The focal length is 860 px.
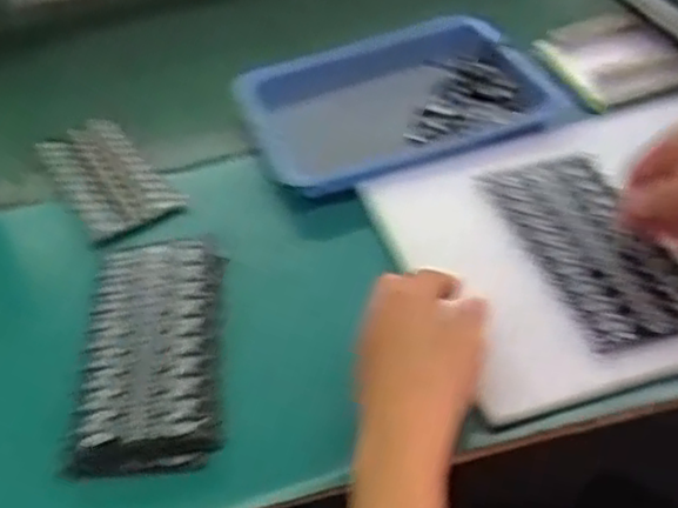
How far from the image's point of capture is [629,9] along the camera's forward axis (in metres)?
0.71

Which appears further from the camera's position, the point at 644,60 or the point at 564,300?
the point at 644,60

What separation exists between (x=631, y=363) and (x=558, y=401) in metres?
0.04

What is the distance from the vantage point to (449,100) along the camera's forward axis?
688 millimetres

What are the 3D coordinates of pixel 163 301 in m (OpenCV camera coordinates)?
(-0.111, 0.030, 0.543)

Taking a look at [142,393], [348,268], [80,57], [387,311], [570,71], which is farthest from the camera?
[80,57]

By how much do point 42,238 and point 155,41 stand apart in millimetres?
424

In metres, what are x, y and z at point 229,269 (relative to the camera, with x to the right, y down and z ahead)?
(-0.072, 0.010, 0.567)

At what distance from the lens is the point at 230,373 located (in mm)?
502

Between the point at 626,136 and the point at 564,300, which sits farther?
the point at 626,136

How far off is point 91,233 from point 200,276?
118mm

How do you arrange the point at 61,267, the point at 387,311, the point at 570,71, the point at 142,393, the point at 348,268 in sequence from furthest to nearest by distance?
the point at 570,71
the point at 61,267
the point at 348,268
the point at 142,393
the point at 387,311

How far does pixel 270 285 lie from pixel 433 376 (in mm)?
169

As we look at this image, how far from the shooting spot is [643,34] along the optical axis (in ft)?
2.31

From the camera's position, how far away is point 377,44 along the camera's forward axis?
0.76 meters

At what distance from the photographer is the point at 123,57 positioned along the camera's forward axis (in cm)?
99.3

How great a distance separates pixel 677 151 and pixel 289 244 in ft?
0.82

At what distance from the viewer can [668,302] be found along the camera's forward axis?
498 millimetres

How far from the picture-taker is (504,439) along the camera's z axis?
1.525ft

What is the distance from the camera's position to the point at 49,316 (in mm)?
606

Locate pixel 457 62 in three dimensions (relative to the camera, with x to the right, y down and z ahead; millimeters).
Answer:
(97, -158, 718)

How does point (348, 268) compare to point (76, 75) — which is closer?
point (348, 268)

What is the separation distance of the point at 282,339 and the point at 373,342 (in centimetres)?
10.6
